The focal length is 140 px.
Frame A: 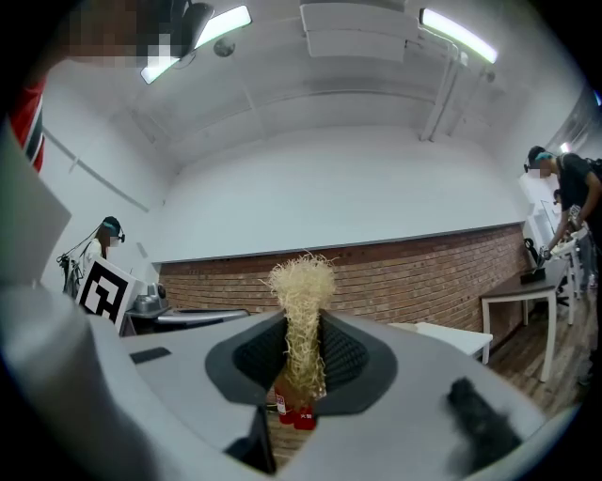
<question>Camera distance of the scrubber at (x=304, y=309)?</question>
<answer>Around 3.7in.</answer>
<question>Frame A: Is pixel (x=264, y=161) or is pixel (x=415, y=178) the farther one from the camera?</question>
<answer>Pixel (x=264, y=161).</answer>
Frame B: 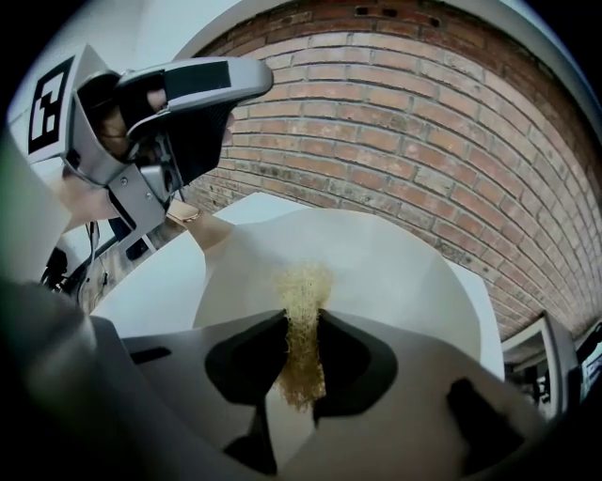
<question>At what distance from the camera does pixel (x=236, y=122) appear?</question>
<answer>Around 19.1in.</answer>
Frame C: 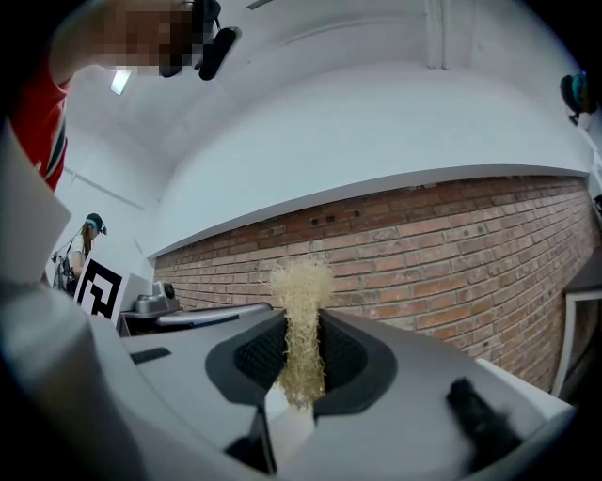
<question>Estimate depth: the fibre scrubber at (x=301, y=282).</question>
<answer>Around 3.8in.</answer>
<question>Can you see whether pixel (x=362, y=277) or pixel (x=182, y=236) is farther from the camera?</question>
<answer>Pixel (x=182, y=236).</answer>
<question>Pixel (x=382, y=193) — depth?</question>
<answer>Around 22.6in.</answer>
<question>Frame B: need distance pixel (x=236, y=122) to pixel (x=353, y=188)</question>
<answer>Around 22.7in.</answer>
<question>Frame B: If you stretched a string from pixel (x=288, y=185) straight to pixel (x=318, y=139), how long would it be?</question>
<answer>Around 8.5in.</answer>
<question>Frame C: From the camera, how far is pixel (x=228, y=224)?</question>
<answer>Around 29.6in.</answer>
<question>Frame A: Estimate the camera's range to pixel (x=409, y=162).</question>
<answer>Around 49.5in.</answer>
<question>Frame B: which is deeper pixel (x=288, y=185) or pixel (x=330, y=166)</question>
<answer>Pixel (x=288, y=185).</answer>
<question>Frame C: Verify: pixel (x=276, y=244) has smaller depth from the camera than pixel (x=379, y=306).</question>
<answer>Nope.</answer>
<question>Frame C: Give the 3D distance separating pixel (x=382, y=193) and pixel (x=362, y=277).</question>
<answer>Around 15.1in.</answer>
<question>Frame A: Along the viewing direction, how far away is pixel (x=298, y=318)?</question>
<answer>Around 3.6in.</answer>
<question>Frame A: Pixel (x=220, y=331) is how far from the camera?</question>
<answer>Around 2.5in.</answer>
